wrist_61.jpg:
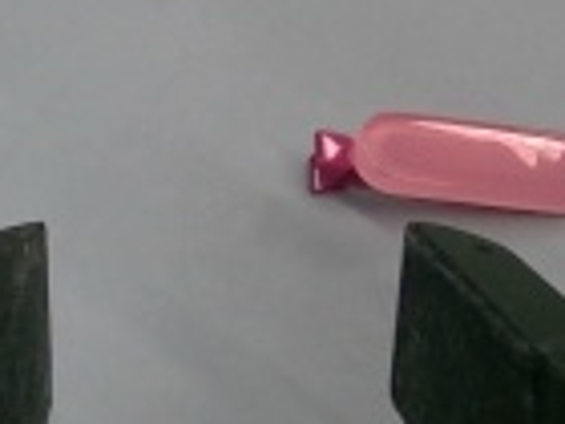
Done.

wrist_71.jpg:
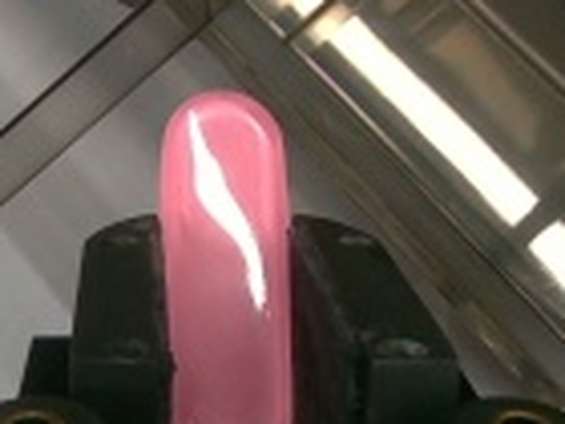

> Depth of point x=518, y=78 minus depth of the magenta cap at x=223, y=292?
74 mm
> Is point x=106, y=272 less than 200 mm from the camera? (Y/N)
Y
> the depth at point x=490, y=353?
150 mm
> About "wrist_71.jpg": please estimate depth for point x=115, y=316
80 mm
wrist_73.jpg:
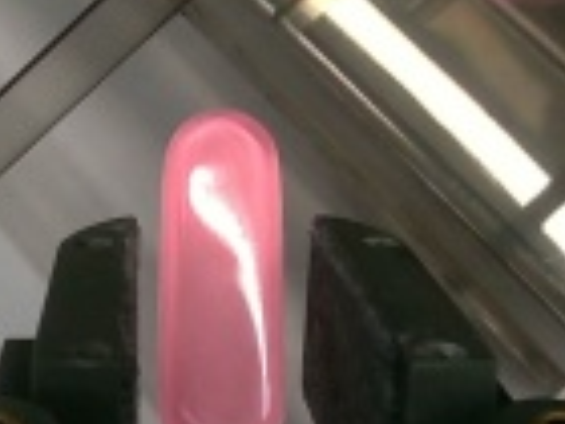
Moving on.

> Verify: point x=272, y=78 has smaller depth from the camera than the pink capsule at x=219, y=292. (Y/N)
N
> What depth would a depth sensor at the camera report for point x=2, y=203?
152 mm
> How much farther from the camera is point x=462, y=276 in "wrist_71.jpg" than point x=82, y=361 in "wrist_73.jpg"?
79 mm
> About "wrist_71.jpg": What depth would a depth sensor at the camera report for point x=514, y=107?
160 mm
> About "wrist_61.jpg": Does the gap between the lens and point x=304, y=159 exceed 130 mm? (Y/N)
Y
